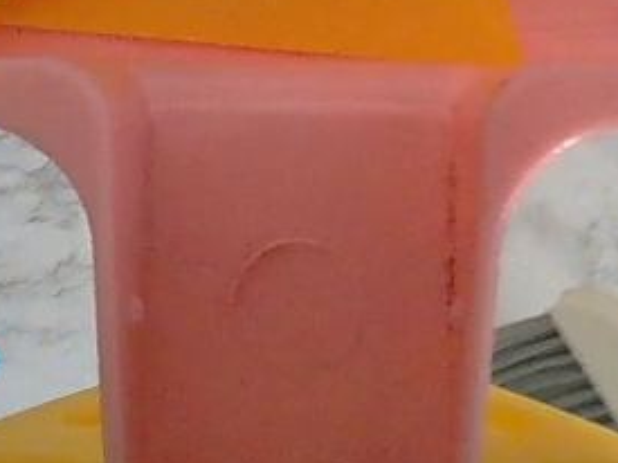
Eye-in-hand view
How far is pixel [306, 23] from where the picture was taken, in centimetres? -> The camera is 7.6 centimetres from pixel [306, 23].
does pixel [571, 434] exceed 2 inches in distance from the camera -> Yep.
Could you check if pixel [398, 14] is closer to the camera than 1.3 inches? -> Nope.
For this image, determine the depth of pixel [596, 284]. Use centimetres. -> Approximately 61.9 centimetres.
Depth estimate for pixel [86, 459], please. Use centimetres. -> It's about 7.2 centimetres away.
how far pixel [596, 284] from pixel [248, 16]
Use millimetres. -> 583 millimetres or so.
